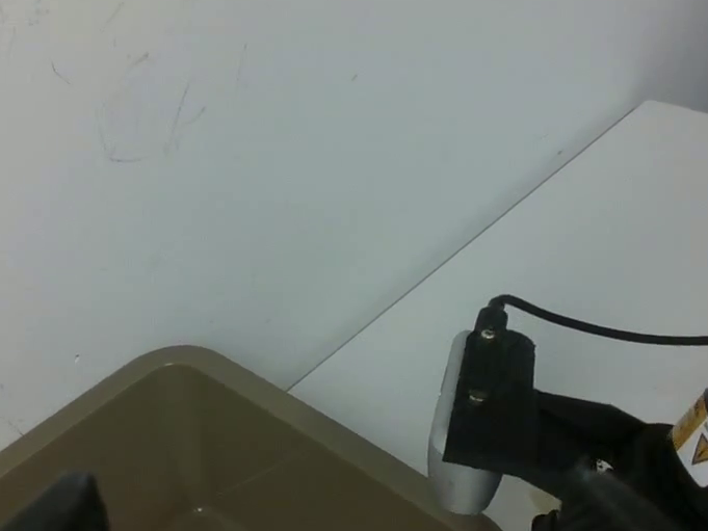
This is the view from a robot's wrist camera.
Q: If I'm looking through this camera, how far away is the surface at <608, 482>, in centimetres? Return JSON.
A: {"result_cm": 11.4}
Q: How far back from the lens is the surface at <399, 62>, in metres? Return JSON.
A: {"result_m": 0.542}
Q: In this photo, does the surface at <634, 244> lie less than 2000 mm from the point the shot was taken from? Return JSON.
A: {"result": true}
